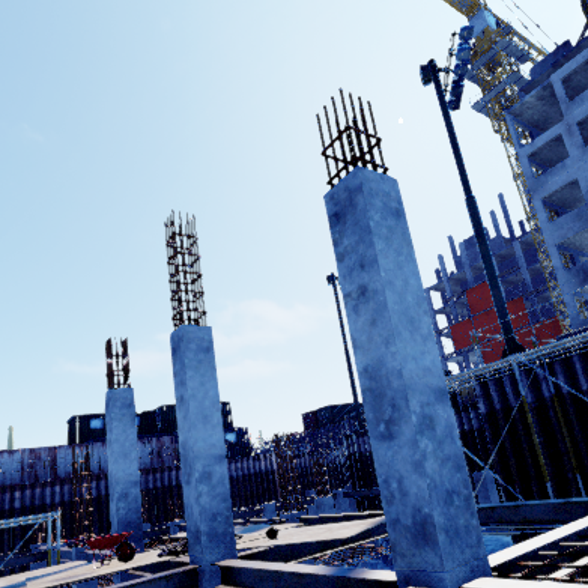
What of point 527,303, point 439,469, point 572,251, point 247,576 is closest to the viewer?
point 439,469

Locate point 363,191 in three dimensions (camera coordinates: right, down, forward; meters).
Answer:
(0.74, -1.03, 5.13)

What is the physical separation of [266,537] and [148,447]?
2681 centimetres

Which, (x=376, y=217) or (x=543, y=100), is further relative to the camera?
(x=543, y=100)

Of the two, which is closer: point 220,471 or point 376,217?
point 376,217

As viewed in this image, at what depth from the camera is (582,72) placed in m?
38.5

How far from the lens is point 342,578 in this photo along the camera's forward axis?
16.2ft

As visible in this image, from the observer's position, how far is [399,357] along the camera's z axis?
14.7 feet

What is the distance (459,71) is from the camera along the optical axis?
1726 cm

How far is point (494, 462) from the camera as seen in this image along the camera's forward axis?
44.3 ft

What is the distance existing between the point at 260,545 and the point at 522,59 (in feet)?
208

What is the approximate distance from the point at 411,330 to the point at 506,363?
328 inches

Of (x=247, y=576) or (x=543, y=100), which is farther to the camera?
(x=543, y=100)

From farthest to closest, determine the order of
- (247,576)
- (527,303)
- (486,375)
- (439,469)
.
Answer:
(527,303) → (486,375) → (247,576) → (439,469)

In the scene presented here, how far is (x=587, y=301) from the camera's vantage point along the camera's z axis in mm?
37452

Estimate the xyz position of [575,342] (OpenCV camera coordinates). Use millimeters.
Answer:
(6331, 1117, 10492)

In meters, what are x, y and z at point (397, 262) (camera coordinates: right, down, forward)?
(1.09, -0.30, 5.01)

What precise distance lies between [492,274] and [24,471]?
29367mm

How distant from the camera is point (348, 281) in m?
5.19

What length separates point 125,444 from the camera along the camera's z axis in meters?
12.3

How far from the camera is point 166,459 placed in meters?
34.3

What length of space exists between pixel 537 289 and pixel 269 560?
60.3 meters

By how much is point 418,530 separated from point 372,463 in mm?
25958
